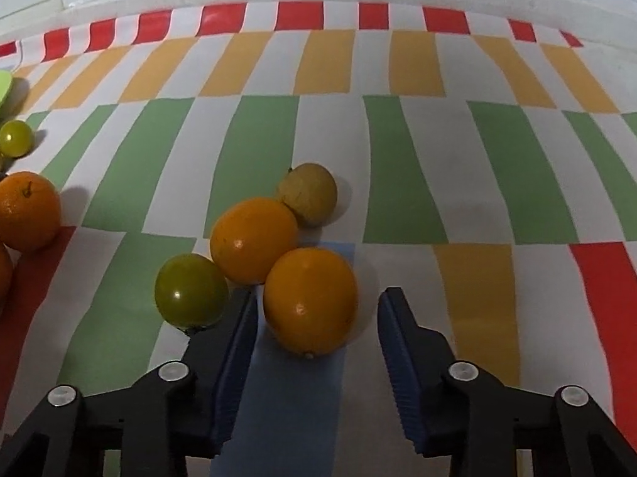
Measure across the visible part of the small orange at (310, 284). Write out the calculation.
Physical size ~ 3.6 cm
Endpoints: (310, 246), (310, 356)
Size in the image = 356 - 246 = 110 px
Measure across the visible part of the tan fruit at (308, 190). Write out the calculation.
Physical size ~ 2.6 cm
Endpoints: (290, 169), (331, 217)
Size in the image = sqrt((331 - 290)**2 + (217 - 169)**2) = 63 px
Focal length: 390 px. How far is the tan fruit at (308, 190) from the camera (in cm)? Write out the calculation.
Distance = focal length * physical size / size in the image = 390 * 2.6 / 63 = 16.1 cm
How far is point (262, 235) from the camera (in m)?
0.135
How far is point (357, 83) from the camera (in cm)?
24.9
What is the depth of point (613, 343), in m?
0.117
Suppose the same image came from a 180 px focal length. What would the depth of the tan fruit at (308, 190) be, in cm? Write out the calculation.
Distance = focal length * physical size / size in the image = 180 * 2.6 / 63 = 7.4 cm
